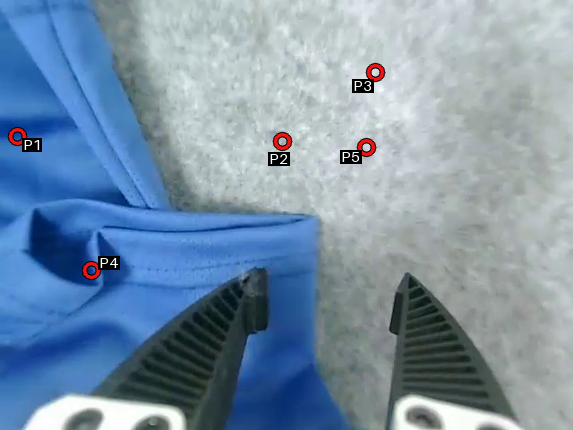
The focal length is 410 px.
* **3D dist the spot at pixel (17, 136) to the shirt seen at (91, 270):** 5.0 centimetres
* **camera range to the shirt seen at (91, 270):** 14.0 centimetres
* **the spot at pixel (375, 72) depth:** 14.2 centimetres
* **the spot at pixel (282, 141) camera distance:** 14.2 centimetres
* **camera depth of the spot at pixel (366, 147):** 14.5 centimetres
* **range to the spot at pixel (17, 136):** 13.4 centimetres
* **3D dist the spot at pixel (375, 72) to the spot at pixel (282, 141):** 4.0 centimetres
